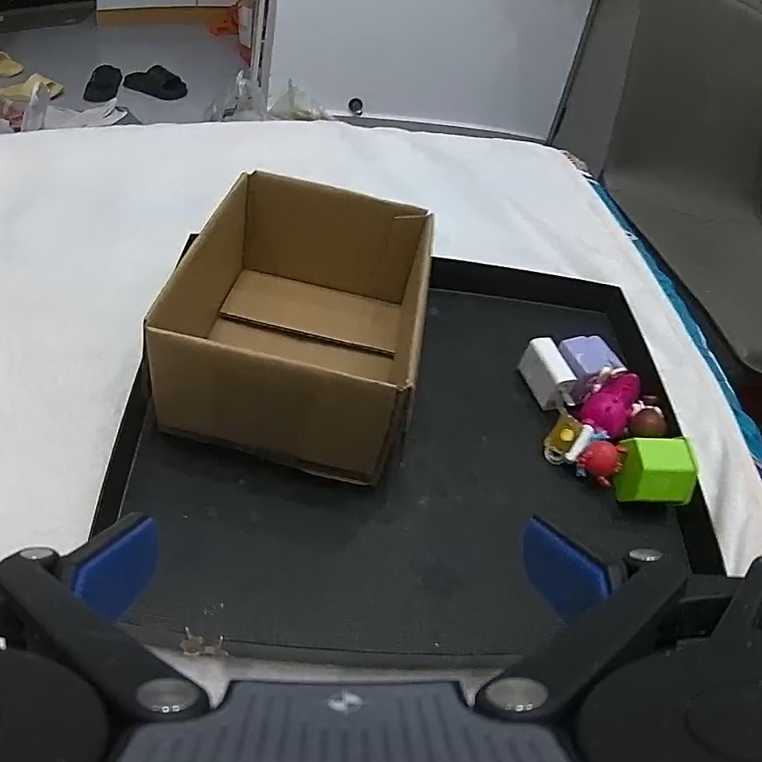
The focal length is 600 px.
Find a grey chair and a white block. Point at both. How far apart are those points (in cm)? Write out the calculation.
Grey chair: pixel (719, 179), depth ≈ 87.9 cm
White block: pixel (542, 371), depth ≈ 45.1 cm
Offset in the image plane ≈ 63.0 cm
Depth offset = 87.9 − 45.1 = 42.8 cm
Distance = √(offset in the image plane² + depth offset²) = √(63.0² + 42.8²) = 76.2 cm
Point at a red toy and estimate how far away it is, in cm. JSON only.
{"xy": [598, 459], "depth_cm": 40.5}
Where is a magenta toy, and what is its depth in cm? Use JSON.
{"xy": [610, 399], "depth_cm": 42.8}
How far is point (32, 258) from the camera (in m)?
0.509
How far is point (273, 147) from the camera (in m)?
0.690
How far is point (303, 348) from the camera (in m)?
0.454
